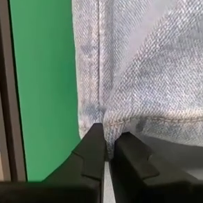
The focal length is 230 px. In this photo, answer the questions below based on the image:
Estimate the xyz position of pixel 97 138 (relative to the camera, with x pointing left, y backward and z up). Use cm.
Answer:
(0.2, -8.3, -1.4)

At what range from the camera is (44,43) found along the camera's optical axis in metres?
0.15

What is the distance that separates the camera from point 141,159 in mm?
69

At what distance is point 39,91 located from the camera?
0.16 meters

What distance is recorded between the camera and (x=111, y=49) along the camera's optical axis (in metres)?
0.12

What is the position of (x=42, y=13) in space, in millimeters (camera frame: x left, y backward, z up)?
(40, -149, 60)

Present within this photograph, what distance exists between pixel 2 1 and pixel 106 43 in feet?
0.28

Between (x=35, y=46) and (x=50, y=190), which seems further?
(x=35, y=46)

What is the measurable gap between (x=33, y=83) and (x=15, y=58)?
0.02 meters

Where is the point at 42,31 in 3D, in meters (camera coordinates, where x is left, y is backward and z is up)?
(0.041, -0.152, 0.049)

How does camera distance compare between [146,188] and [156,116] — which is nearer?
[146,188]

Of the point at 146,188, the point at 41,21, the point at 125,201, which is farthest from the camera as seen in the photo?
the point at 41,21

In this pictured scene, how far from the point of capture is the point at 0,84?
16.6 centimetres

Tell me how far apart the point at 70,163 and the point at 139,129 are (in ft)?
0.17

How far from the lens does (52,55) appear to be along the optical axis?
15.6 centimetres

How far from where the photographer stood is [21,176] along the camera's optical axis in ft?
0.60

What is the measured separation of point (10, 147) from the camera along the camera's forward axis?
17.8cm

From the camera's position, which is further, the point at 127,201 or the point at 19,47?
the point at 19,47

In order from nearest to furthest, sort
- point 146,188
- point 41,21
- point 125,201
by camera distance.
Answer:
point 146,188 → point 125,201 → point 41,21

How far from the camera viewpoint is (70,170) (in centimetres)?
6.1

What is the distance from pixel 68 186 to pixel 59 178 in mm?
24

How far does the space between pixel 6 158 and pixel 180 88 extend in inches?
5.74
